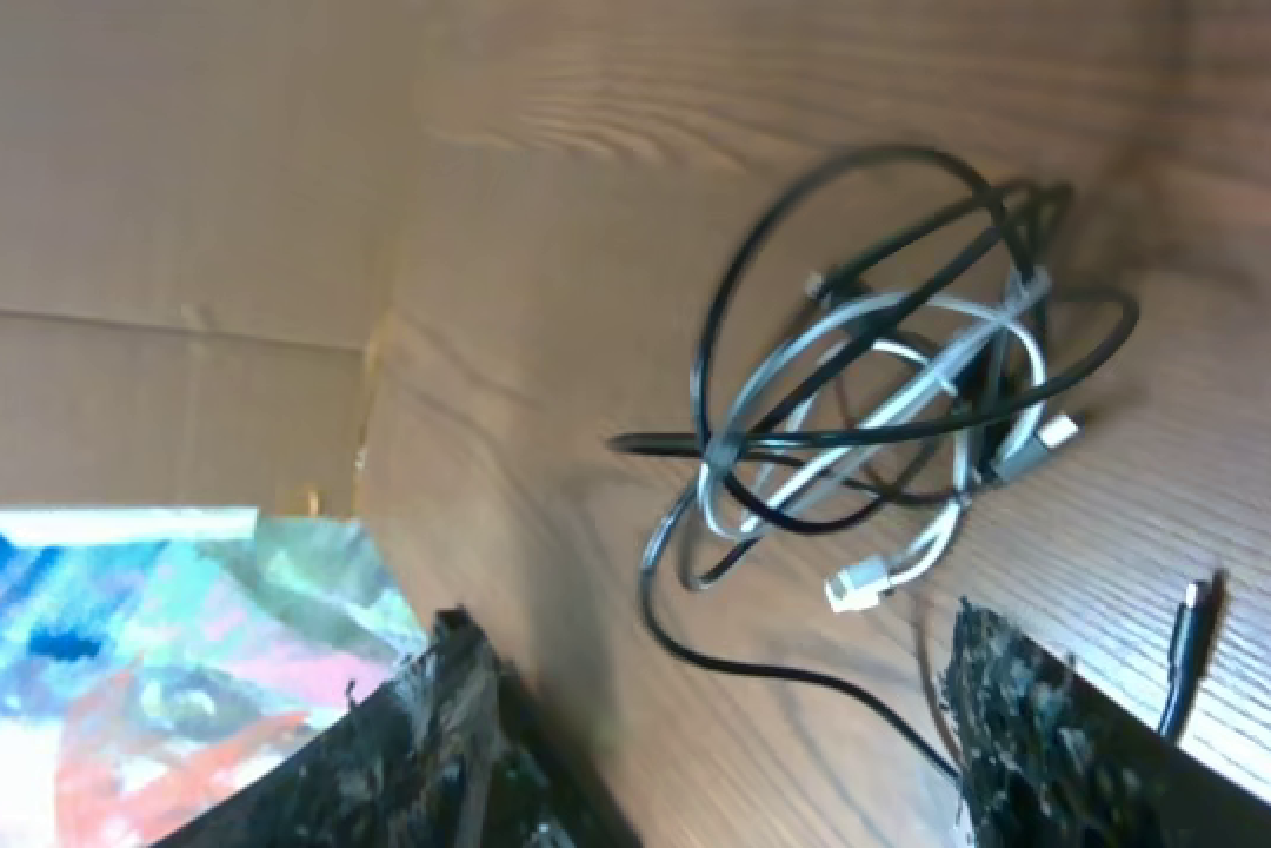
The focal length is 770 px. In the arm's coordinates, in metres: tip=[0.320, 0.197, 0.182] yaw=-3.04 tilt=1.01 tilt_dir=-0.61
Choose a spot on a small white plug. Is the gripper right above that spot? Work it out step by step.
Small white plug: at (857, 587)
Where the gripper would land: (1230, 612)
Offset right in the picture ~ -0.138 m
Offset up in the picture ~ 0.000 m
Picture right, in the arm's axes = (cos(yaw), sin(yaw)) = (cos(-3.04), sin(-3.04)) = (-0.995, -0.101)
Picture up, in the arm's axes = (-sin(yaw), cos(yaw)) = (0.101, -0.995)
Move = offset right * picture right + offset up * picture up = -0.138 * (-0.995, -0.101) + 0.000 * (0.101, -0.995) = (0.137, 0.014) m
New position = tip + move = (0.320, 0.197) + (0.137, 0.014) = (0.457, 0.211) m
Distance to move = sqrt(0.137**2 + 0.014**2) = 0.138 m
Lined up (within 0.02 m)? 0.138 >= 0.02, so no
